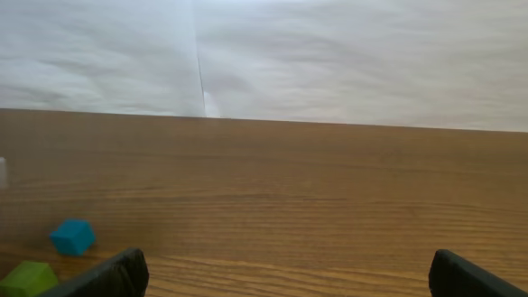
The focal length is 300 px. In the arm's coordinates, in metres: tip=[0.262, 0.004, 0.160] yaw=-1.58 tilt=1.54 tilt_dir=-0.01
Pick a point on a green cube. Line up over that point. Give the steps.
Green cube: pixel (31, 279)
Going straight down, the gripper lands: below the picture
Offset right in the picture ≈ -0.227 m
Offset up in the picture ≈ 0.100 m
Picture right, in the arm's axes = (cos(yaw), sin(yaw)) = (cos(-1.58), sin(-1.58)) = (-0.009, -1.000)
Picture up, in the arm's axes = (-sin(yaw), cos(yaw)) = (1.000, -0.009)
Move = offset right × picture right + offset up × picture up = -0.227 × (-0.009, -1.000) + 0.100 × (1.000, -0.009) = (0.102, 0.226) m
Goal = tip + move = (0.262, 0.004) + (0.102, 0.226) = (0.364, 0.230) m
Distance to move = √(0.102² + 0.226²) = 0.248 m
Lined up already (within 0.02 m)? 0.248 ≥ 0.02, so no
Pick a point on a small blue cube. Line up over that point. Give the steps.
Small blue cube: pixel (73, 238)
Going straight down, the gripper lands: below the picture
Offset right in the picture ≈ -0.225 m
Offset up in the picture ≈ 0.153 m
Picture right, in the arm's axes = (cos(yaw), sin(yaw)) = (cos(-1.58), sin(-1.58)) = (-0.009, -1.000)
Picture up, in the arm's axes = (-sin(yaw), cos(yaw)) = (1.000, -0.009)
Move = offset right × picture right + offset up × picture up = -0.225 × (-0.009, -1.000) + 0.153 × (1.000, -0.009) = (0.155, 0.224) m
Goal = tip + move = (0.262, 0.004) + (0.155, 0.224) = (0.417, 0.228) m
Distance to move = √(0.155² + 0.224²) = 0.272 m
Lined up already (within 0.02 m)? 0.272 ≥ 0.02, so no
